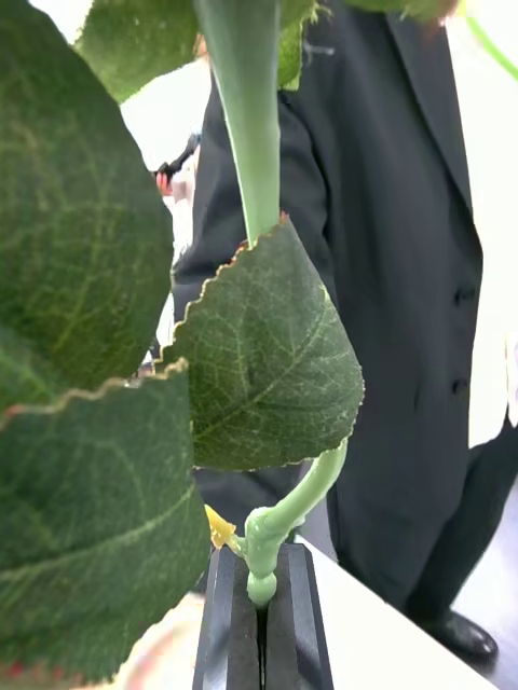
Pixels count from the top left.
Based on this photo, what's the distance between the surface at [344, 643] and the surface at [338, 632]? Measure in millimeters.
roughly 12 mm
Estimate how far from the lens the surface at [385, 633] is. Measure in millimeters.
roughly 467 mm
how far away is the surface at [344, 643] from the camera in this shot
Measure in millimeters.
roughly 461 mm
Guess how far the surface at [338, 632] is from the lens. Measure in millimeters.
roughly 471 mm
